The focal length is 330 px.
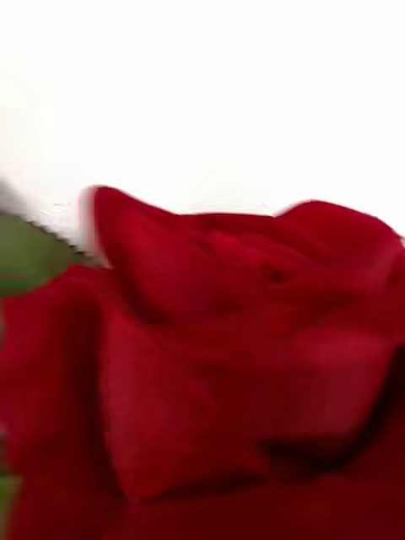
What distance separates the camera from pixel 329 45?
0.083 m

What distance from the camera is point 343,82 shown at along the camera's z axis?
0.084 m

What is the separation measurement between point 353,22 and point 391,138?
1.19 inches

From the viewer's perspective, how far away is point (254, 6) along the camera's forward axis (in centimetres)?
8.2

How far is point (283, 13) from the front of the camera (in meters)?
0.082

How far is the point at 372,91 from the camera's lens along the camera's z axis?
0.084m

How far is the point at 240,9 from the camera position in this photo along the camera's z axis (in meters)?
0.082

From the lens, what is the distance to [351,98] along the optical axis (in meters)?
0.085

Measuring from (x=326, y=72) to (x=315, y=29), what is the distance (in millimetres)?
10

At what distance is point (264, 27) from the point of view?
0.271 feet

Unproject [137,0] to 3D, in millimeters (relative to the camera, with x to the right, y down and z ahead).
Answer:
(-16, -70, 85)

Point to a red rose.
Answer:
(210, 354)

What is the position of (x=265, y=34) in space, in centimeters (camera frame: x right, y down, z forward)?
(1.7, -6.0, 8.3)

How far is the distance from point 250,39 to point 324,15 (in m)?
0.019
